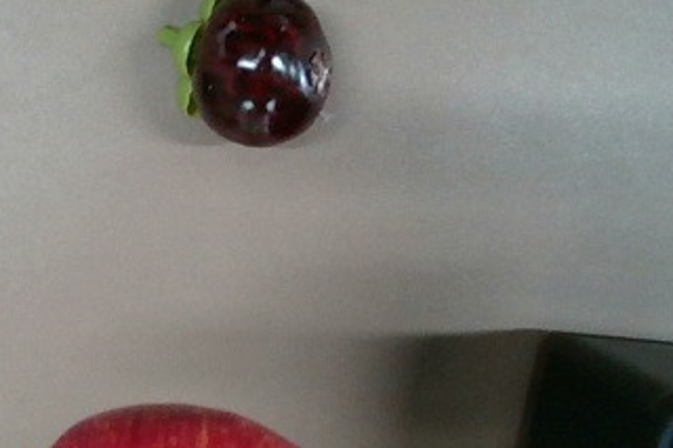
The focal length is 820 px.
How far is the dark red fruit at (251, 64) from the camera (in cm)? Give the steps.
True size ≈ 5.2 cm
Endpoints: (193, 55), (328, 77)
Apparent size = sqrt((328 - 193)^2 + (77 - 55)^2) = 137 px
Distance from the camera = focal length * true size / apparent size = 820 * 5.2 / 137 = 31.1 cm
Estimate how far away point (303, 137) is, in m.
0.364
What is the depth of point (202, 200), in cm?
36.7
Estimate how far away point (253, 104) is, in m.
0.312
